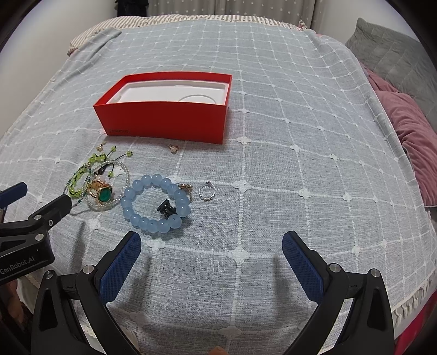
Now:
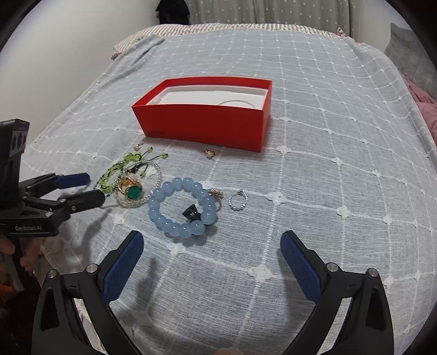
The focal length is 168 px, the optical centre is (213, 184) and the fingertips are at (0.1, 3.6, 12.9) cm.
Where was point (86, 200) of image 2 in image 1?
[58, 210]
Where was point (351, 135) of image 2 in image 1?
[307, 123]
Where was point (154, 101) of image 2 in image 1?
[114, 98]
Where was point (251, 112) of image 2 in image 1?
[214, 107]
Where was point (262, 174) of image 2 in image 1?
[226, 164]
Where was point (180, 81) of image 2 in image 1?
[140, 76]
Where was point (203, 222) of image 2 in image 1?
[179, 216]
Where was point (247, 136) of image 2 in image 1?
[210, 130]
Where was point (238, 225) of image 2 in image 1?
[210, 214]
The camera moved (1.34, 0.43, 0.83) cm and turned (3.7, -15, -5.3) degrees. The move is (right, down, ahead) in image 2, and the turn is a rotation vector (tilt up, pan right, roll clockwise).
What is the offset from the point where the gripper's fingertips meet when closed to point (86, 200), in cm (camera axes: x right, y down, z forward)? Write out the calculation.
Match in image 1: (58, 210)
Lens distortion: too large to triangulate
Estimated depth ≈ 13.7 cm
Right of the camera ≈ -13.2 cm
Down from the camera ≈ 1.6 cm
Offset = (right, down, depth) − fingertips = (-13.2, 1.6, 13.7) − (0.1, 3.6, 12.9) = (-13.3, -2.0, 0.8) cm
Is that point where the fingertips would close? no
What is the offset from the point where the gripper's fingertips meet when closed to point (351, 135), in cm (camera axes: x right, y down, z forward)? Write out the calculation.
Match in image 1: (307, 123)
Lens distortion: too large to triangulate
Estimated depth ≈ 19.8 cm
Right of the camera ≈ 22.6 cm
Down from the camera ≈ -8.1 cm
Offset = (right, down, depth) − fingertips = (22.6, -8.1, 19.8) − (0.1, 3.6, 12.9) = (22.5, -11.7, 6.9) cm
Is that point where the fingertips would close? no
